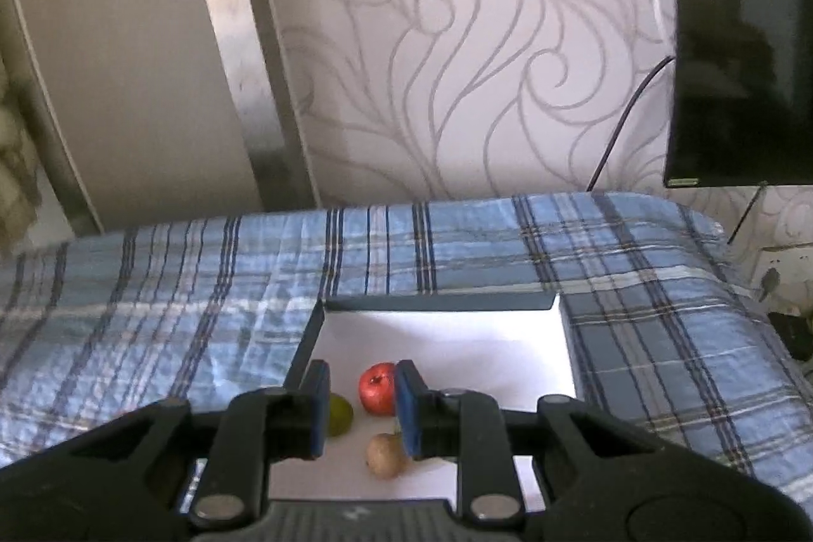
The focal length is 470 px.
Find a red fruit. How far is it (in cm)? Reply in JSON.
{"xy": [377, 380], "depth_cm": 27.8}
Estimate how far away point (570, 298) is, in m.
0.348
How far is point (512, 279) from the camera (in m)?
0.383
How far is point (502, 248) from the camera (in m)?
0.415
